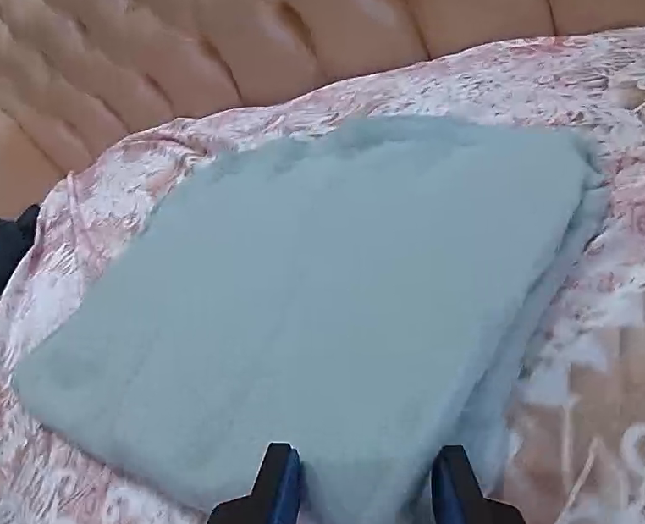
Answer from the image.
Tell me the distance from the camera to point (513,134). (Unit: mm) Tell me briefly.
The picture puts point (513,134) at a depth of 255 mm.

Point (38,101) is it farther from camera than point (140,477)?
yes

Tell which is farther away: point (505,353) or point (550,81). Answer in a sentence.
Of the two, point (505,353) and point (550,81), the farther is point (550,81).

Which object lies further away from the lens, point (69,79) or point (478,17)? Answer in a sentence.
Of the two, point (69,79) and point (478,17), the farther is point (69,79).

